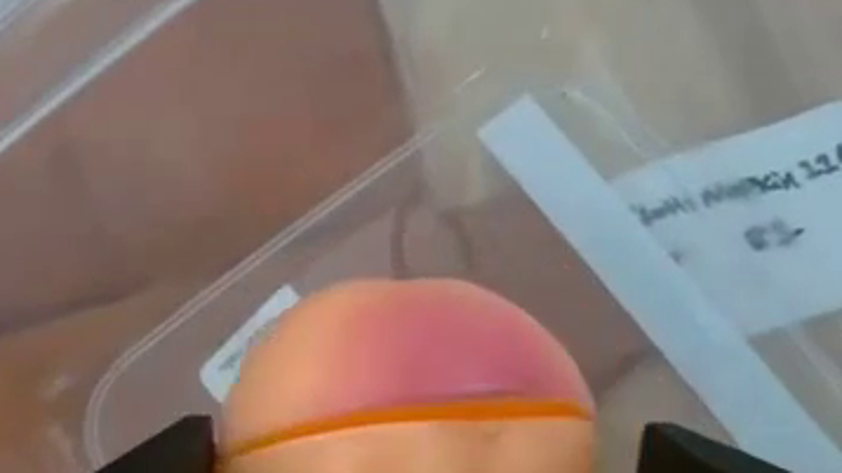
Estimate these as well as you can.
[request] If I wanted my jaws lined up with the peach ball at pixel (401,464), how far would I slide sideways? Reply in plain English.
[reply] Measured left/right from the fingertips, the peach ball at pixel (401,464) sits 0.3cm left.
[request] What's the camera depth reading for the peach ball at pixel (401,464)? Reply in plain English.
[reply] From the look of it, the peach ball at pixel (401,464) is 9.8cm from the camera.
